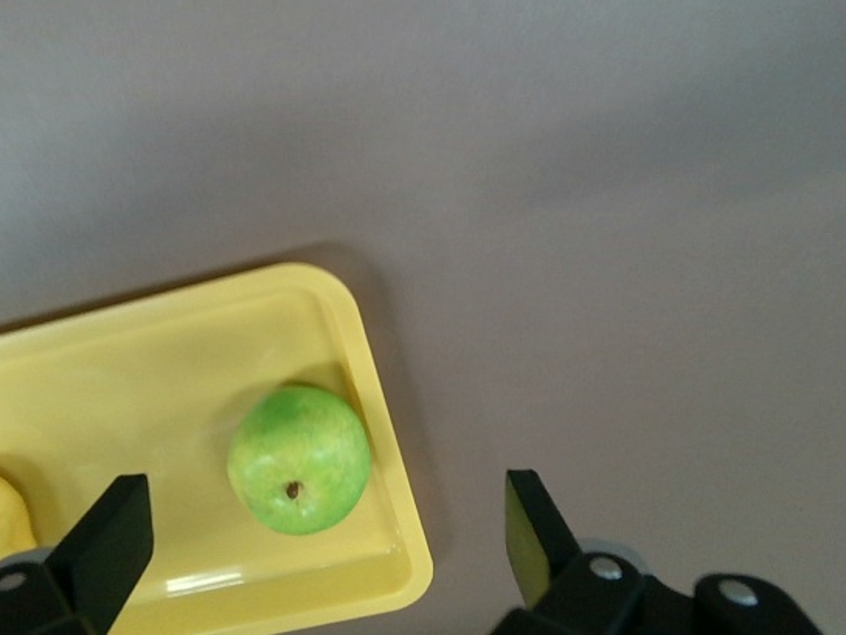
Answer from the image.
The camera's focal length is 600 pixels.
How far does the tray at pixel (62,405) sit to either side of the jaws? Round it. 0.19 m left
Please find the distance between the green apple and the gripper's fingertips. Round it. 0.17 m
What is the remaining forward travel for the fingers to reach the tray? Round it. 0.22 m
